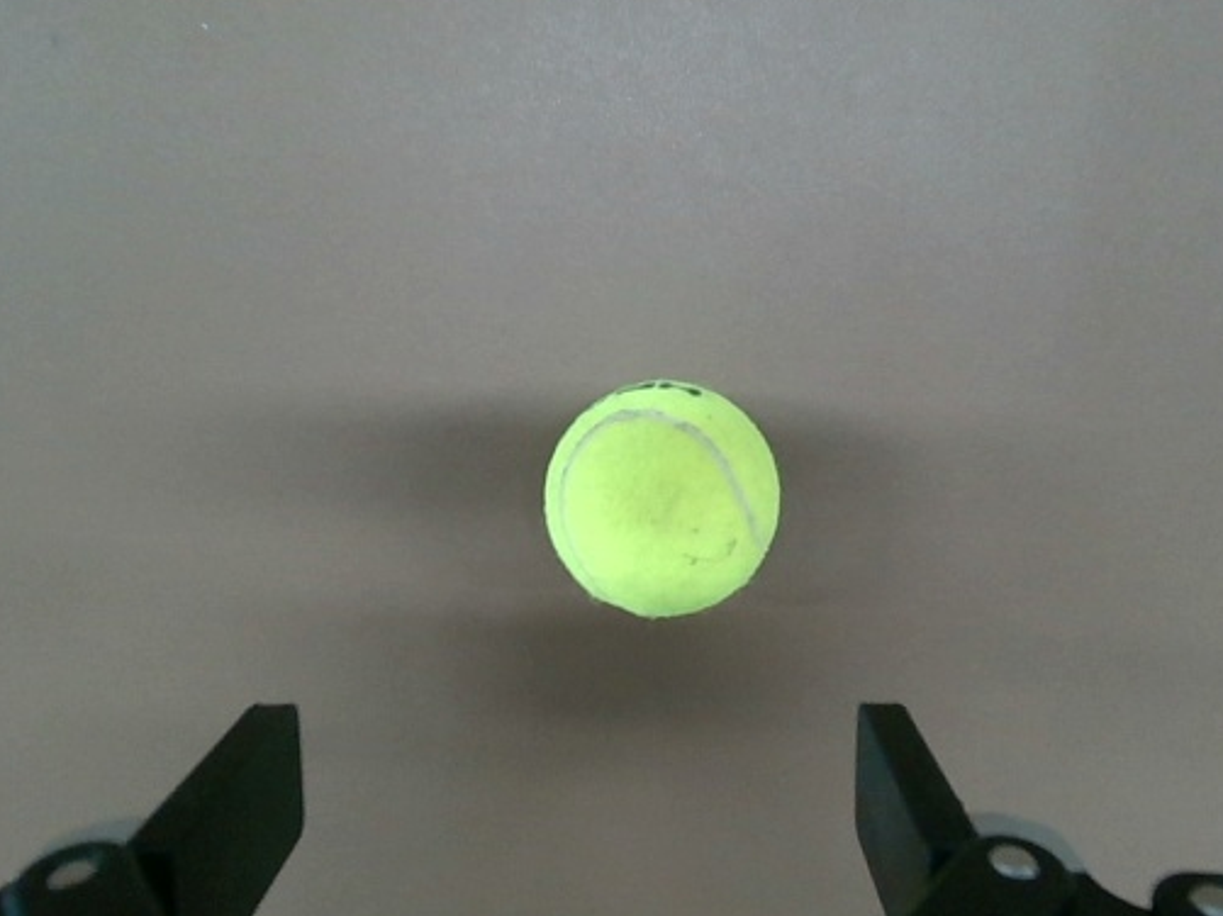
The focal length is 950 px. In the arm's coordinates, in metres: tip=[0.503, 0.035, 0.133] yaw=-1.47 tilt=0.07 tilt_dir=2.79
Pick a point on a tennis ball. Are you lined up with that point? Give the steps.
Tennis ball: at (663, 481)
Going straight down, the gripper lands at: (610, 554)
Error right in the picture ≈ 0.014 m
Error up in the picture ≈ 0.020 m
Picture right, in the arm's axes = (cos(yaw), sin(yaw)) = (cos(-1.47), sin(-1.47)) = (0.101, -0.995)
Picture up, in the arm's axes = (-sin(yaw), cos(yaw)) = (0.995, 0.101)
Move = error right * picture right + error up * picture up = 0.014 * (0.101, -0.995) + 0.020 * (0.995, 0.101) = (0.021, -0.012) m
Goal = tip + move = (0.503, 0.035) + (0.021, -0.012) = (0.524, 0.023) m
Distance to move = sqrt(0.021^2 + (-0.012)^2) = 0.024 m
Lined up (within 0.02 m)? 0.024 >= 0.02, so no
